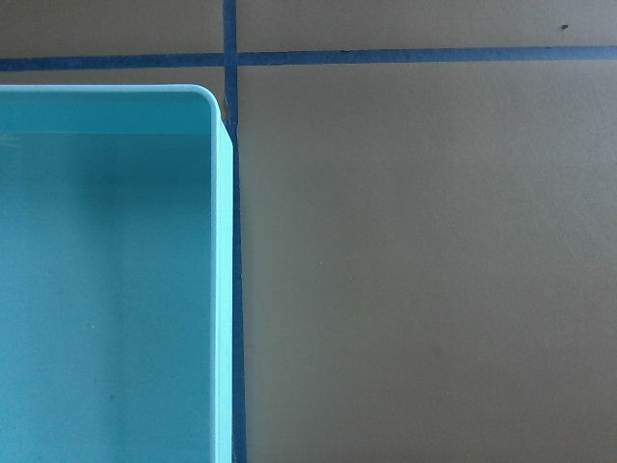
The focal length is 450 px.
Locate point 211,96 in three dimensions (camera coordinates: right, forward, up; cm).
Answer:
(-5.4, 24.4, 7.3)

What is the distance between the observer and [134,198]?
35.2 centimetres

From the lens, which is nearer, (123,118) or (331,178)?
(123,118)

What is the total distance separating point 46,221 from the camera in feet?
1.16

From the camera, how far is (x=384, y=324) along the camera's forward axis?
360 mm

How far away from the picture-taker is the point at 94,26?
1.141 ft

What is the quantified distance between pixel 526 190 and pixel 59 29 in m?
0.39

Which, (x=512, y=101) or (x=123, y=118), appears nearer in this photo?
(x=123, y=118)

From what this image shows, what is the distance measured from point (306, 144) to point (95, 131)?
0.16 meters

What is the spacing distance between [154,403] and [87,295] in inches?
4.03

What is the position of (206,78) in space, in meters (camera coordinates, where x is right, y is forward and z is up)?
(-0.081, 0.350, 0.119)

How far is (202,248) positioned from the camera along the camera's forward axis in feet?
1.16

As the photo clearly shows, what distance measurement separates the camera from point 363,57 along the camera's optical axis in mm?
350

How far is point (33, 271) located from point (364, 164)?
10.92 inches

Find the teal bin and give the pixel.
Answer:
[223, 290]

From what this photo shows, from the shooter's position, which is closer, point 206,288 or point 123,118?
point 123,118

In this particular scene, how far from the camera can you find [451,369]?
36.2 cm

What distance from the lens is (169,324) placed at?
0.36 m
